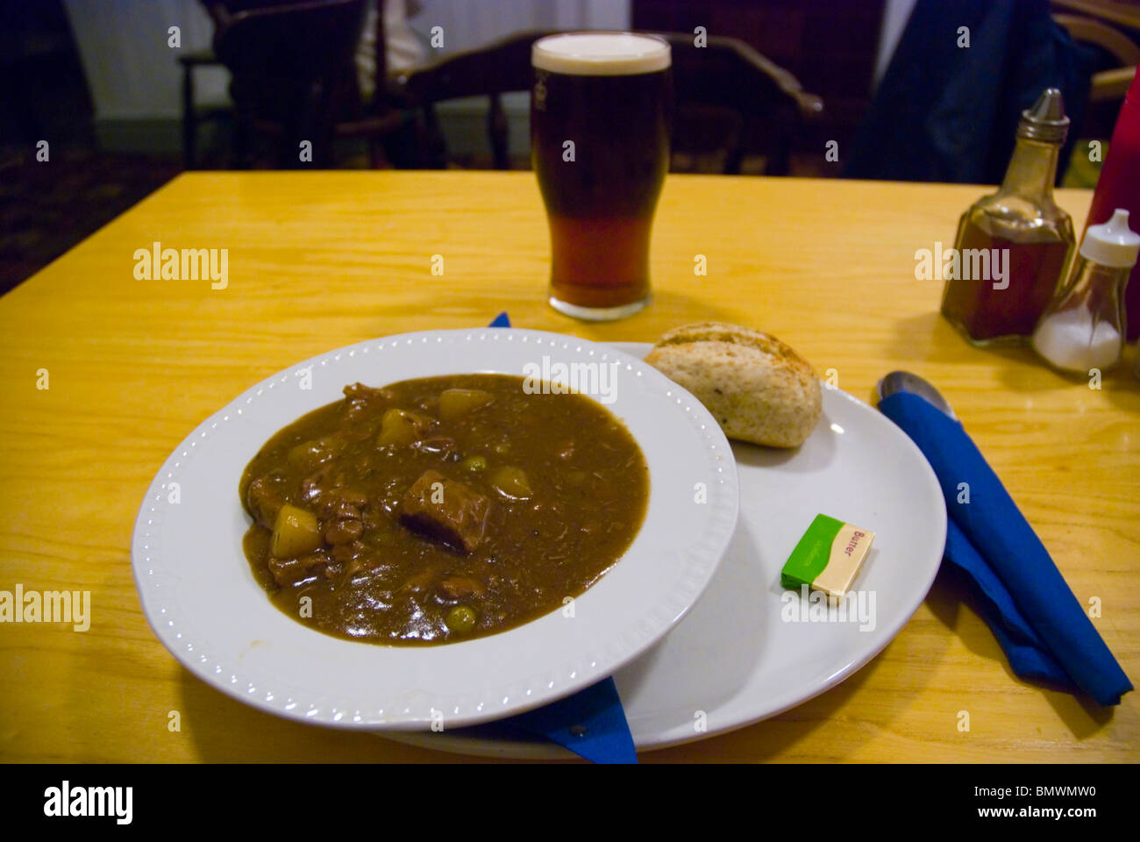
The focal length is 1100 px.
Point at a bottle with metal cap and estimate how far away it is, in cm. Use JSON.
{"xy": [1013, 239], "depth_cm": 56.6}
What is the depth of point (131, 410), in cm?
56.2
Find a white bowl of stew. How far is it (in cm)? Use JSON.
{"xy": [433, 530], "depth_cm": 40.8}
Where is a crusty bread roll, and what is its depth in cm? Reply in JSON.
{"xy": [744, 381], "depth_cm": 49.7}
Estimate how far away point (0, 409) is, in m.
0.57
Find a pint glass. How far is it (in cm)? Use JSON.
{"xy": [601, 164], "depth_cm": 58.7}
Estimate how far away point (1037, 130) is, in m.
0.54
